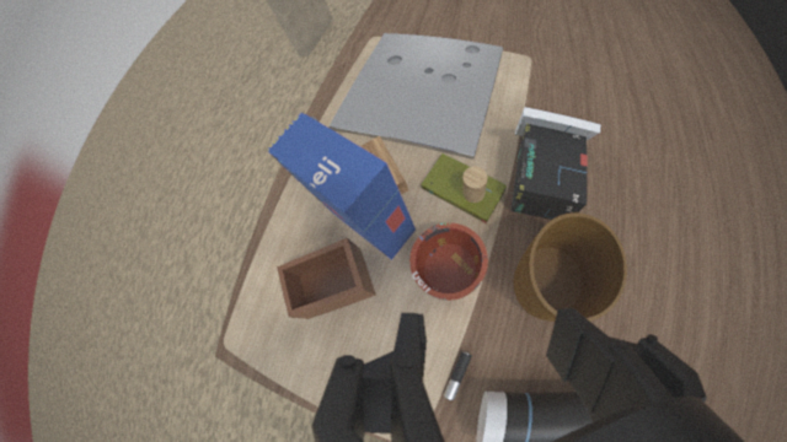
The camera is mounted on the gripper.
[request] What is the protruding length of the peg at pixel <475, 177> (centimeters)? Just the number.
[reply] 3.3
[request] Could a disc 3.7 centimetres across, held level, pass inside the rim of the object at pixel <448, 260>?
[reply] yes
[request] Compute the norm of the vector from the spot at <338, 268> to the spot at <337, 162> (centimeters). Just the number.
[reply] 14.0
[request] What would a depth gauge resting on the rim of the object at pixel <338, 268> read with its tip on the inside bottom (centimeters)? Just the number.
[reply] 3.5
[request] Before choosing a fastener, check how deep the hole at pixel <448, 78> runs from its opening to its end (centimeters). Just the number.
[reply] 0.4
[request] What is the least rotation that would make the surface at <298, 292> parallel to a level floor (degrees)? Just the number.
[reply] 89
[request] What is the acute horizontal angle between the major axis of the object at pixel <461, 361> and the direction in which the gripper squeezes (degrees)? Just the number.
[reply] 71
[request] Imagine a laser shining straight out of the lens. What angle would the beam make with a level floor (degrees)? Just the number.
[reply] 67
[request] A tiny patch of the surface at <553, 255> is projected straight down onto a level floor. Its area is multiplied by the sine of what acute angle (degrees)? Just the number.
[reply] 89
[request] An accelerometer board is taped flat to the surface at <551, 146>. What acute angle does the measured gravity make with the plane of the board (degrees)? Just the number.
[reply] 90
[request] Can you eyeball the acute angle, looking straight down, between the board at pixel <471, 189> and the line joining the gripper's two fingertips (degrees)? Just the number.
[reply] 32
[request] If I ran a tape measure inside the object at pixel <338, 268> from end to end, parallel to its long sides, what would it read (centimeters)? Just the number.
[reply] 6.4
